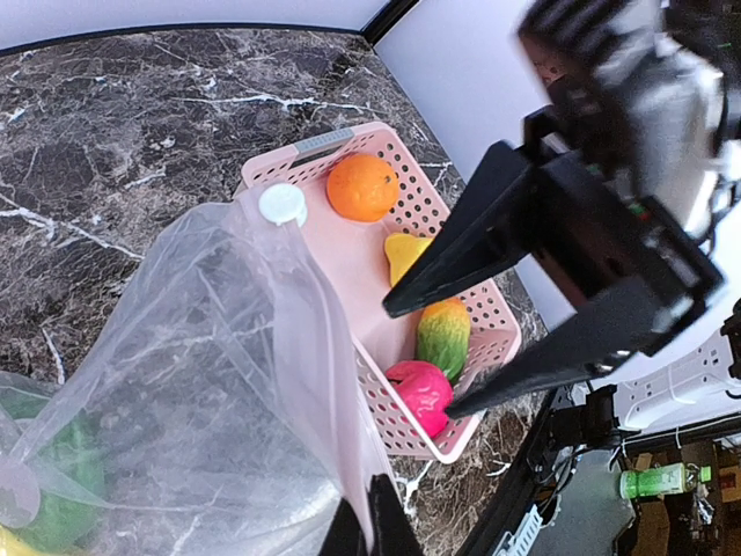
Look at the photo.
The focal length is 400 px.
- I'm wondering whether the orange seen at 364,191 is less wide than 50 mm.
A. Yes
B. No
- B.
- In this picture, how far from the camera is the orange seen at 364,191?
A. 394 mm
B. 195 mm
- A.
